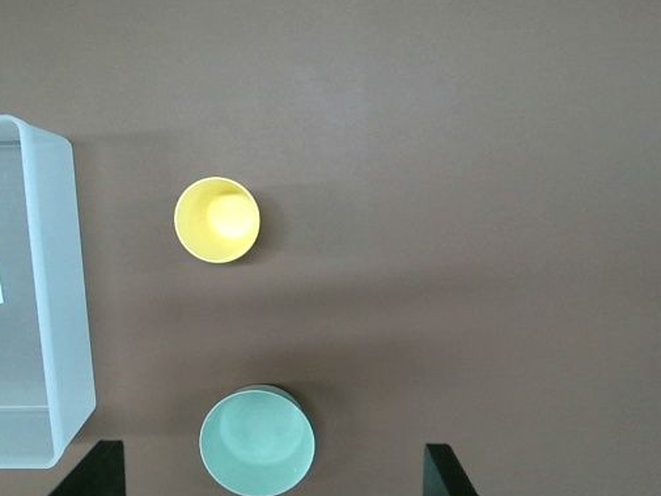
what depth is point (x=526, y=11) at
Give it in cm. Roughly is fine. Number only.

51

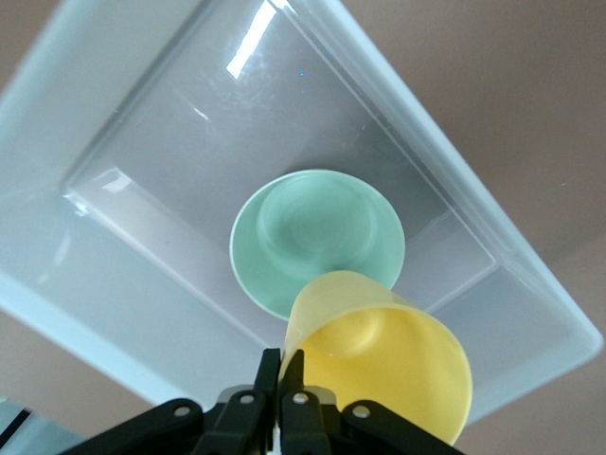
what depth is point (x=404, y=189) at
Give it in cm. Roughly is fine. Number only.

28

